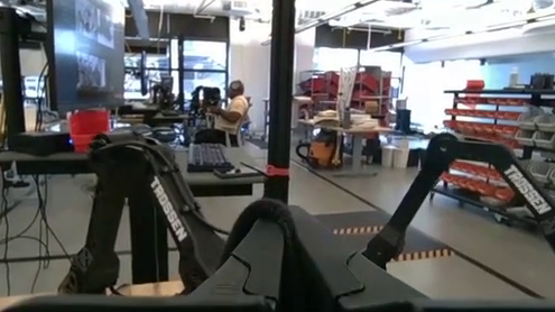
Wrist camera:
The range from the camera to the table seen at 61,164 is 104.6 centimetres.
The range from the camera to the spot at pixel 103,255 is 60.3 centimetres.
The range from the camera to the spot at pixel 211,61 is 513.2 centimetres.
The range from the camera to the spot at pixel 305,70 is 523.1 centimetres.
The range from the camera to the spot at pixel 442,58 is 539.4 centimetres.
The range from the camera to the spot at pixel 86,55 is 108.2 centimetres.
